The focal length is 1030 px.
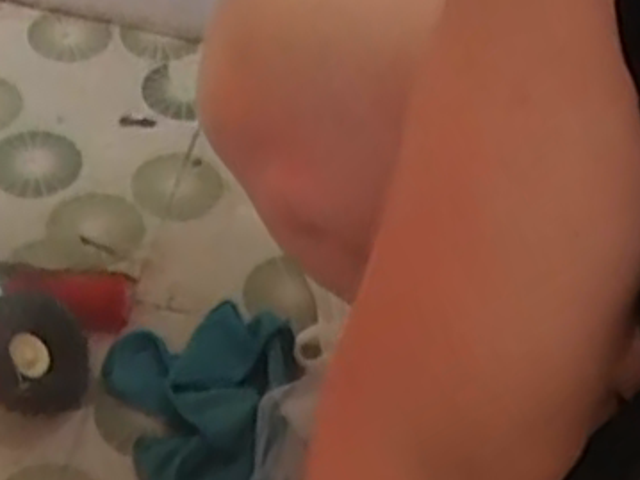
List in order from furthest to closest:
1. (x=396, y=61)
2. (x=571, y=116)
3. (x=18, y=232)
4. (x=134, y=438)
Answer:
(x=18, y=232), (x=134, y=438), (x=396, y=61), (x=571, y=116)

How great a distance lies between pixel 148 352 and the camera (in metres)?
0.710

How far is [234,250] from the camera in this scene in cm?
78.3

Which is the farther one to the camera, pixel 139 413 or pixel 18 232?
pixel 18 232

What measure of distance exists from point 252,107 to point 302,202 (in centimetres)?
6.0

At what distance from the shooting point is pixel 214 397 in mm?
682

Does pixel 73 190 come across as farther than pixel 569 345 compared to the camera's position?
Yes

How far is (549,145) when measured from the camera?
277 mm

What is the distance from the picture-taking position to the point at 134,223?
78.8 cm

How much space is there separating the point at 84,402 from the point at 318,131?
31.3 centimetres

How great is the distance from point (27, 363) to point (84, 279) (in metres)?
0.090

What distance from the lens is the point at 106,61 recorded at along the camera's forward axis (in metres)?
0.901

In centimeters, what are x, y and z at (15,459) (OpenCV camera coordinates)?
(-19.8, 14.3, 65.6)

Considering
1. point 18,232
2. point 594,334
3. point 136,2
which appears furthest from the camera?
point 136,2

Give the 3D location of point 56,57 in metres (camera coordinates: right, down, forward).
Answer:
(-0.233, -0.161, 0.896)

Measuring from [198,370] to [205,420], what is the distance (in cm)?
4.3

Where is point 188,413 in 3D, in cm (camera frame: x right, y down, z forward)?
(-8.7, 11.4, 67.4)

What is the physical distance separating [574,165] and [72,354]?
485 millimetres

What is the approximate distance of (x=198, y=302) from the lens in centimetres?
74.8

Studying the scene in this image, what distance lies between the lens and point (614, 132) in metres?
0.266

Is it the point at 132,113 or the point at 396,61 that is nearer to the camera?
the point at 396,61

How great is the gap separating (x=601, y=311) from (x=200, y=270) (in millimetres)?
497

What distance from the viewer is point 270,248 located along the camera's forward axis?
30.78 inches
